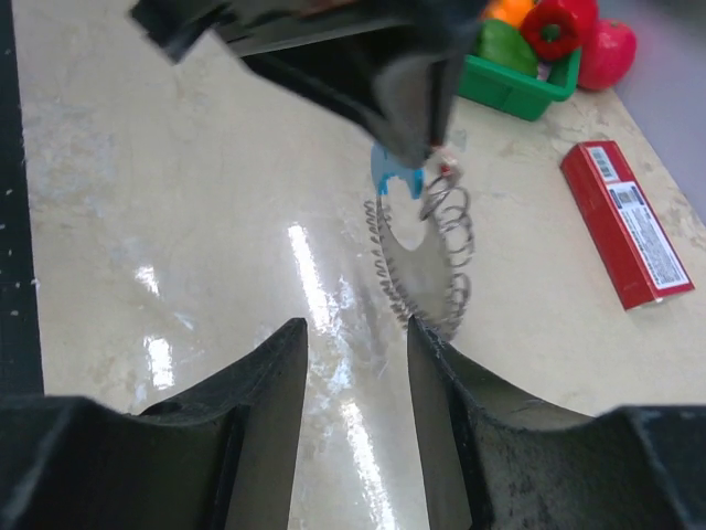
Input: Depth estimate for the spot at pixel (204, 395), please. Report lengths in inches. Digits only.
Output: 3.1
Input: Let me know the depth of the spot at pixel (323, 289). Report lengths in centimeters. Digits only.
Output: 41.9
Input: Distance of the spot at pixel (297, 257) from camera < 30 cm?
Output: no
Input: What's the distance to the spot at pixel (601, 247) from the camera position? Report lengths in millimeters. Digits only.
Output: 467
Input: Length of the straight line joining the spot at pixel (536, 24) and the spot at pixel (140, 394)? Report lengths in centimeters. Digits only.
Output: 55.9
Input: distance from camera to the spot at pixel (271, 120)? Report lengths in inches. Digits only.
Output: 19.2
